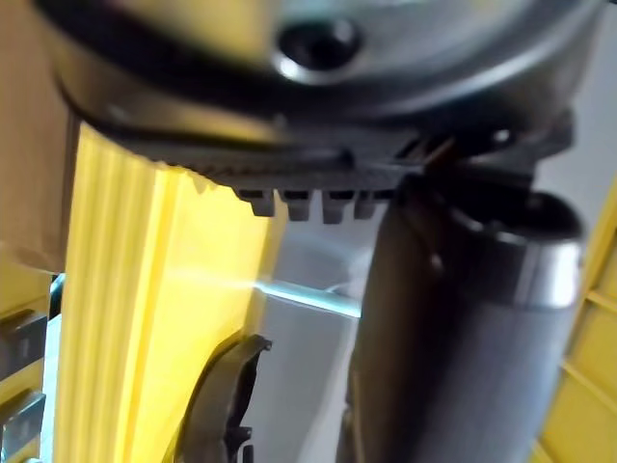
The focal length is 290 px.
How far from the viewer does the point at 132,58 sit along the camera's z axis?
4.4 cm

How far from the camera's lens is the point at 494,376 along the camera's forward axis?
0.166ft

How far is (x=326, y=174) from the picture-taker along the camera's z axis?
0.063 metres

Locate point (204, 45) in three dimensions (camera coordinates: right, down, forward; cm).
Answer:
(-1.7, -3.0, 4.3)

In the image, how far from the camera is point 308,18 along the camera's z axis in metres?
0.041

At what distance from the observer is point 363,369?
7.2cm

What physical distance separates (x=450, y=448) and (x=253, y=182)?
2.78 inches

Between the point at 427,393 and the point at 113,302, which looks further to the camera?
the point at 113,302

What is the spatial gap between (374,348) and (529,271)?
37 millimetres

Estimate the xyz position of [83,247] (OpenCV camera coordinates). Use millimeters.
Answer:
(-125, 1, 151)

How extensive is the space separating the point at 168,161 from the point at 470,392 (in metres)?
0.074

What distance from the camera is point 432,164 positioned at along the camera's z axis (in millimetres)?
57

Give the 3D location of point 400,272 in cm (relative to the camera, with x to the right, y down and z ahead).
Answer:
(1.7, 0.6, 6.0)

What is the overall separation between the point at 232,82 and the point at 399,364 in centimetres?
6.1

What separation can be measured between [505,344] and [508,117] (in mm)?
39

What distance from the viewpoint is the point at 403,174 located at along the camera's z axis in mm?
61

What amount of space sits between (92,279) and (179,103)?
154 millimetres

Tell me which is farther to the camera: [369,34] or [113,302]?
[113,302]

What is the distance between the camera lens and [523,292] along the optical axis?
46 millimetres

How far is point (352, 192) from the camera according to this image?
8.8cm
